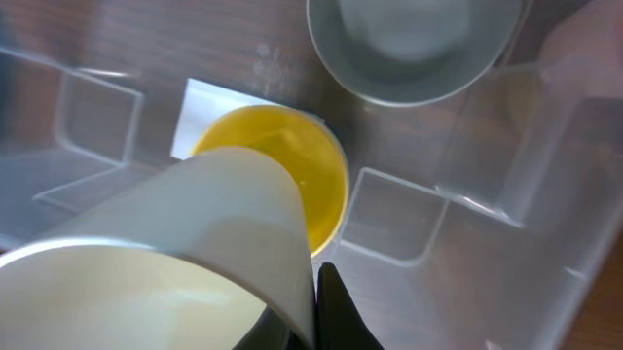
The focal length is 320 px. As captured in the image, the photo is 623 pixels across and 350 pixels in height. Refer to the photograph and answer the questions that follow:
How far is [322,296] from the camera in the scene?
7.3 centimetres

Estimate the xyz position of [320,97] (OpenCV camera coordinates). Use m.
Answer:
(0.010, -0.063, 0.263)

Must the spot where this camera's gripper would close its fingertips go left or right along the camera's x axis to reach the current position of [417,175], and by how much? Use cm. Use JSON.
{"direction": "right", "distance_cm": 9.1}

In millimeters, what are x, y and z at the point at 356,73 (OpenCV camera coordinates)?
(35, -73, 229)

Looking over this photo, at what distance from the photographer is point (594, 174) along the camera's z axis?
244mm

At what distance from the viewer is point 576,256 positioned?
0.255 meters

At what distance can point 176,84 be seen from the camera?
27.8cm

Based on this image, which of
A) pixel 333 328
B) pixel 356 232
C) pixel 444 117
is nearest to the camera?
pixel 333 328

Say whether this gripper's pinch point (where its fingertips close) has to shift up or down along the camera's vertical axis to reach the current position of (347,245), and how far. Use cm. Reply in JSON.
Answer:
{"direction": "down", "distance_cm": 2.9}

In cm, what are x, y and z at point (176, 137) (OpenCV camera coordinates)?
(-11.9, -3.3, 28.5)

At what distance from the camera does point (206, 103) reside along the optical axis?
0.276 metres

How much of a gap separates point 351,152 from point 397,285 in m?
0.125

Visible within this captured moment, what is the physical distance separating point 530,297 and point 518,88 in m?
0.174

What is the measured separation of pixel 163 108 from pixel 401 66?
0.681ft

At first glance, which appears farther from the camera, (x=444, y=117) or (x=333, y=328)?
(x=444, y=117)

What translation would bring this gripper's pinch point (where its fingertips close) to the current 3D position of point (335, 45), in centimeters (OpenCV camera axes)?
(1.9, -12.6, 12.8)

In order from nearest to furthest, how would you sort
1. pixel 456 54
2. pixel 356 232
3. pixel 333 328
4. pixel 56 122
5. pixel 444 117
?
1. pixel 333 328
2. pixel 456 54
3. pixel 444 117
4. pixel 356 232
5. pixel 56 122

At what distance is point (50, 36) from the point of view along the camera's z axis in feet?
0.945

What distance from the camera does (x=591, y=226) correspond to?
0.250 meters

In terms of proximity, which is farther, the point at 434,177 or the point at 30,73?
the point at 30,73

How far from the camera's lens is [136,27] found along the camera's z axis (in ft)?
0.904

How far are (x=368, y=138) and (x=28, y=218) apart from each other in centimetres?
34.8

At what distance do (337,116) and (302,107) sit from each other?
3.0 cm

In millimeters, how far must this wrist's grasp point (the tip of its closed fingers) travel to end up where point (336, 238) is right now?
188

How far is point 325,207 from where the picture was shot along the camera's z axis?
7.18 inches

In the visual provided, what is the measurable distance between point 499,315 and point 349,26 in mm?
272
